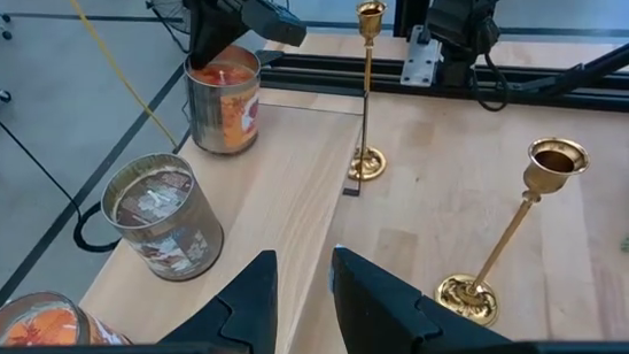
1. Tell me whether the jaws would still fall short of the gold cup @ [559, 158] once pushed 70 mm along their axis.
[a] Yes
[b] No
[a] Yes
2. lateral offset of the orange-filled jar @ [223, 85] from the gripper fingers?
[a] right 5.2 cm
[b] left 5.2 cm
[b] left 5.2 cm
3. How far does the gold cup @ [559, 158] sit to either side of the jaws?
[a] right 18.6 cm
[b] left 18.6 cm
[a] right 18.6 cm
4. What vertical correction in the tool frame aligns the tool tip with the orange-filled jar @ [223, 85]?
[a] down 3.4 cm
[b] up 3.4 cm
[b] up 3.4 cm
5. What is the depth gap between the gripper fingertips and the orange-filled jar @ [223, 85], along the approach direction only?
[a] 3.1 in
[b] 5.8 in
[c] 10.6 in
[c] 10.6 in
